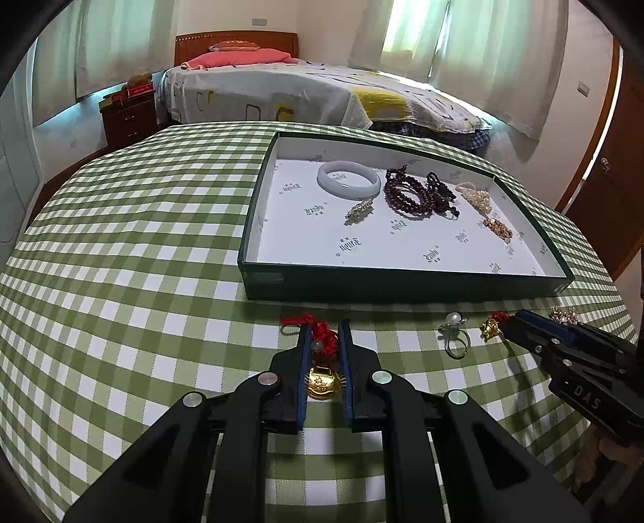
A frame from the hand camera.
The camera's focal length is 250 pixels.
Prompt: Is the red-corded gold charm at [320, 380] at a shallower depth than the spot at pixel [428, 217]? Yes or no?
Response: yes

Prompt: What's the z-distance of the spot at pixel [283, 209] from the camera, in cm? Leave out the unit.
Response: 20.7

Prompt: Which has the lower depth value, the spot at pixel [349, 466] or the spot at pixel [399, 291]?
Response: spot at pixel [349, 466]

Prompt: In this image, which is closer: the spot at pixel [268, 159] or the spot at pixel [208, 92]?
Response: spot at pixel [268, 159]

Prompt: What's the camera depth reading for the spot at pixel [442, 371], in cm? Leave out the unit.
Response: 13.2

